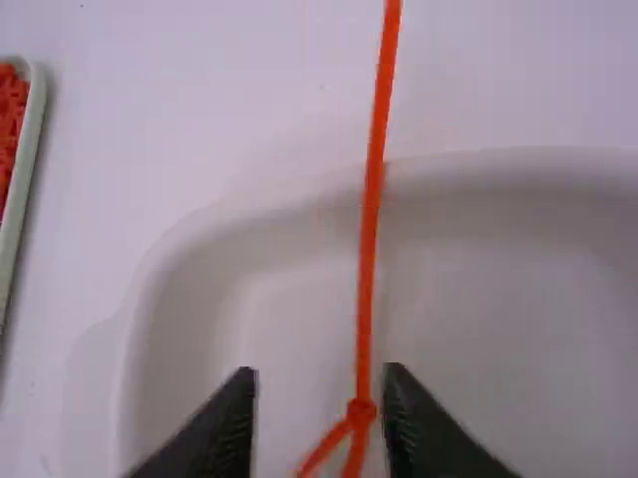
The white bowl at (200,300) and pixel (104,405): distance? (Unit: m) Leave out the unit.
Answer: 0.080
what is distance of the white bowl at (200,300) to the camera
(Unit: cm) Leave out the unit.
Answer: 16.4
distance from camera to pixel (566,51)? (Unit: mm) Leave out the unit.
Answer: 158
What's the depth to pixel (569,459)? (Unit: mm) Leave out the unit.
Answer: 123
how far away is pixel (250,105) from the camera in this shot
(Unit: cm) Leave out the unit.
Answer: 20.3
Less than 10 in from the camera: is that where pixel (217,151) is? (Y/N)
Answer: Y.
